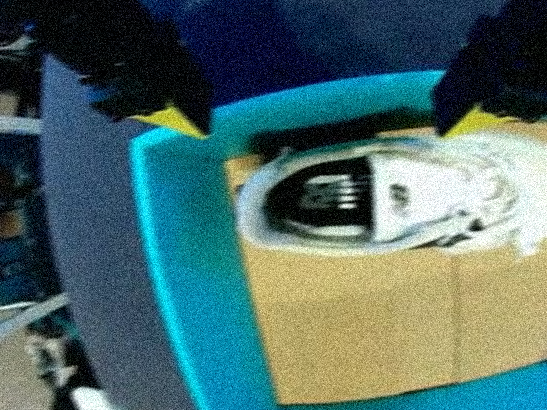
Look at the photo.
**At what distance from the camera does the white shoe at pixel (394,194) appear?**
17.1cm

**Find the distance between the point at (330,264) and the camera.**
28.9cm

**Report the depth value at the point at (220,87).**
30.7cm

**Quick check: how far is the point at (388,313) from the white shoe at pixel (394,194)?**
16.3cm

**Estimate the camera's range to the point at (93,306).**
37.9cm

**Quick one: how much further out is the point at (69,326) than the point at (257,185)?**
107.1cm

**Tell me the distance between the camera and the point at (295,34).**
28.5cm

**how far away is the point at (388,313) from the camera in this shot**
27.9cm

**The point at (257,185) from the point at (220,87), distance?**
17.5cm

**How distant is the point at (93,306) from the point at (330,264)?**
34.1cm

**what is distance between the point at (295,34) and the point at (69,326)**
162.8cm

